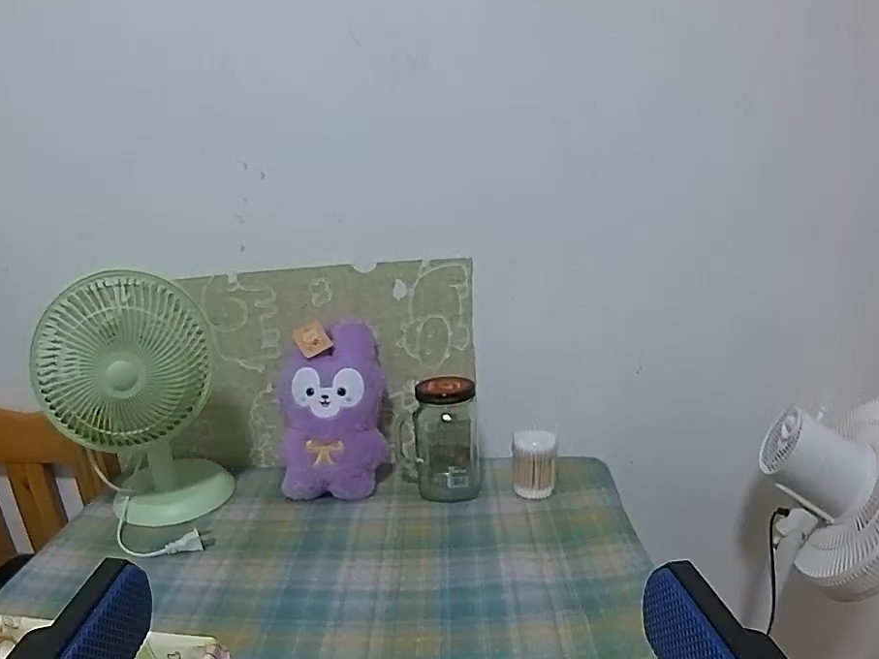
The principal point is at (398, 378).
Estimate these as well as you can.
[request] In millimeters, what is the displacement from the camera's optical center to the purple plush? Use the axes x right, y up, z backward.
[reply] (-76, -59, -720)
